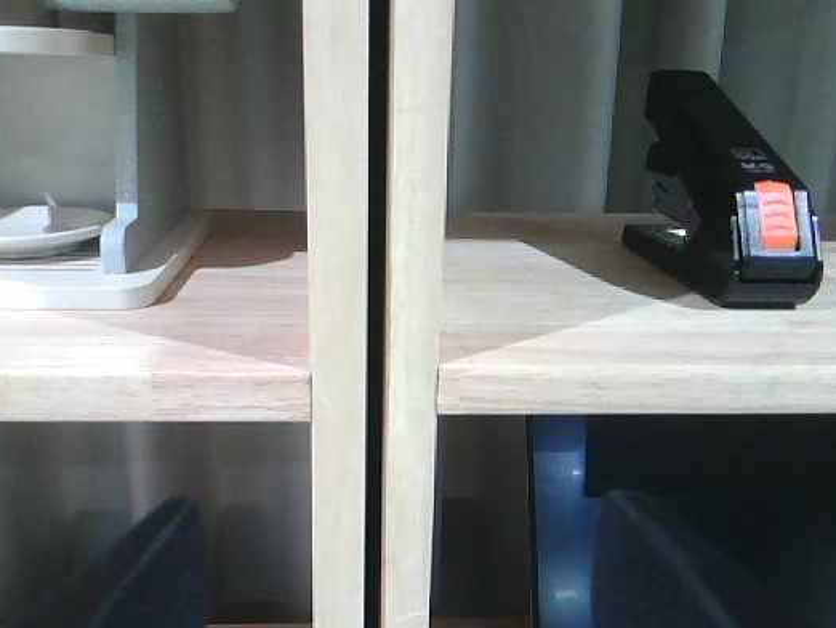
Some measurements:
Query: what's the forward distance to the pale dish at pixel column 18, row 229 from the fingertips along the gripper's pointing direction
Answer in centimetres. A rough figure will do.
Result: Around 26 centimetres.
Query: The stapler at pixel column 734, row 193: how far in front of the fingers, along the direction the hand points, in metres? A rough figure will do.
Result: Around 0.23 metres.
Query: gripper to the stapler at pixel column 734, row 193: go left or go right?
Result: Right.
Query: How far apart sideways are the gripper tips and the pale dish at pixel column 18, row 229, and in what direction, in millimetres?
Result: Left: 170 millimetres.
